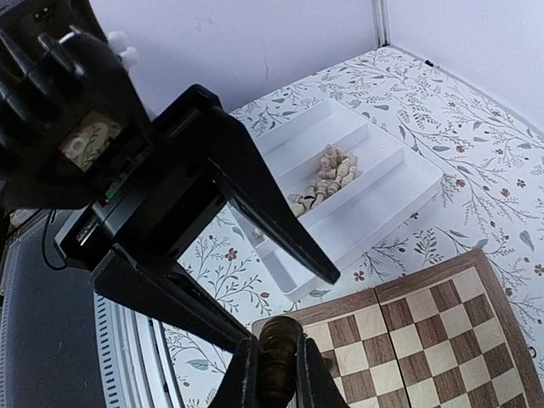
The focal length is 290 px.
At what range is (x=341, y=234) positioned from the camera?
373mm

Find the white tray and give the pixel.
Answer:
(399, 200)

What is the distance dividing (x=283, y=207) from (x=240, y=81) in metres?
0.63

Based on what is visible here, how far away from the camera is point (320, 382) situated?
63 millimetres

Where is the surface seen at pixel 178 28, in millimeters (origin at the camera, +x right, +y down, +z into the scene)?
(-202, -367, 516)

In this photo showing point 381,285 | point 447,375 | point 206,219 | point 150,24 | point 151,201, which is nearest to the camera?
point 151,201

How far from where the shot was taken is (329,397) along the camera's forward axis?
2.27 inches

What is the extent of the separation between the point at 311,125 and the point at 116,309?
18.38 inches

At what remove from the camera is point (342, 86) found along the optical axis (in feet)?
1.92

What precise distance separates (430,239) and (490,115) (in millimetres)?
309

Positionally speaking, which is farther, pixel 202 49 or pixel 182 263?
pixel 202 49

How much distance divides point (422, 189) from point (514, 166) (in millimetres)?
180

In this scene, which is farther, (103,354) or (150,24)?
(150,24)

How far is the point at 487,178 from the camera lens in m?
0.35

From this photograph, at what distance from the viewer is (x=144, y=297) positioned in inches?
3.93

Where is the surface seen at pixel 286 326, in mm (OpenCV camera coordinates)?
(4, 43, 95)

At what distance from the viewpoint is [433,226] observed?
341 millimetres

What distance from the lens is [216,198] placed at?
0.507ft
